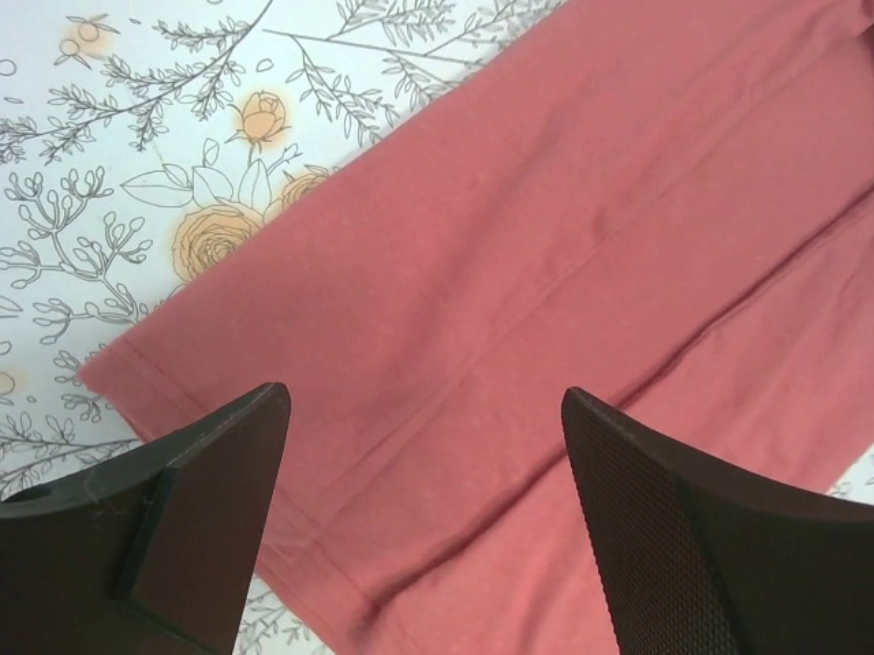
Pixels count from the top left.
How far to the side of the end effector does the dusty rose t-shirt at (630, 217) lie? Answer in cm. 9 centimeters right
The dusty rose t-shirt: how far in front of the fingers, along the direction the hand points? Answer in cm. ~11 centimeters
